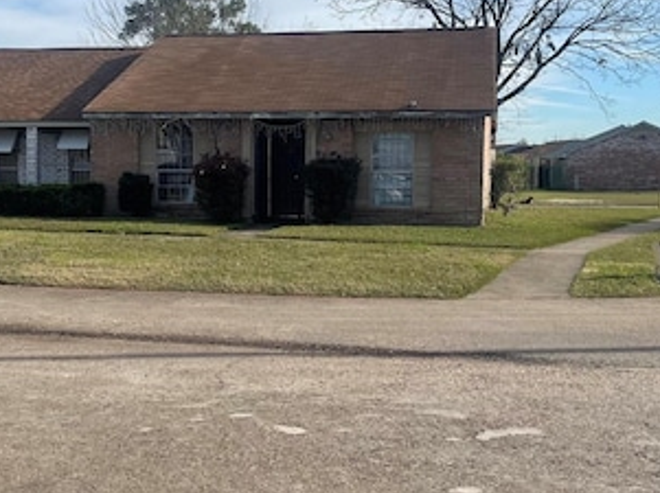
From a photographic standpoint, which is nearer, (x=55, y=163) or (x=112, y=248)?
(x=112, y=248)

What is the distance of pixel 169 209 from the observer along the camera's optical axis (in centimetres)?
2324

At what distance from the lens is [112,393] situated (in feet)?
22.7

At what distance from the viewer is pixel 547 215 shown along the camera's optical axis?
27285 millimetres

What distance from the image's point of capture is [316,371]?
25.8 feet

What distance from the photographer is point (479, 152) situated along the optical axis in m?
22.1

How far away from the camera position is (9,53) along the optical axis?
29.2 meters

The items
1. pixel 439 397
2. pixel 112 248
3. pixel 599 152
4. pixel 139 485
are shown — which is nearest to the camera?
pixel 139 485

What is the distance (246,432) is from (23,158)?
20.8 m

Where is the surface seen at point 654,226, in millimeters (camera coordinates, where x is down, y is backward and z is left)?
(-472, -23916, -7355)

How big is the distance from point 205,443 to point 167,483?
729 mm

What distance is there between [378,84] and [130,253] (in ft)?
31.7

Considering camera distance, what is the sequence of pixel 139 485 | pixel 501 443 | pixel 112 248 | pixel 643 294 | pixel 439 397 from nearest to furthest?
1. pixel 139 485
2. pixel 501 443
3. pixel 439 397
4. pixel 643 294
5. pixel 112 248

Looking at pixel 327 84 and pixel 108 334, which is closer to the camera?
pixel 108 334

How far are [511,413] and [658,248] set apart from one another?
9.01 meters

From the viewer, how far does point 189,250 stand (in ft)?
51.5

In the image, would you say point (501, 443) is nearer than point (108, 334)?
Yes

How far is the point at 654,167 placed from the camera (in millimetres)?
68098

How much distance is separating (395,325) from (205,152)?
1362 cm

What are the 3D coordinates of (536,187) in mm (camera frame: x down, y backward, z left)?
(-3934, -67785, -13415)

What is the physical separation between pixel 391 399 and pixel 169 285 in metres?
6.18

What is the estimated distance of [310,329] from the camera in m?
9.71

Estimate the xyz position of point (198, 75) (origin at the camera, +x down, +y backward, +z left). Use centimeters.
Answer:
(-422, -2443, 324)
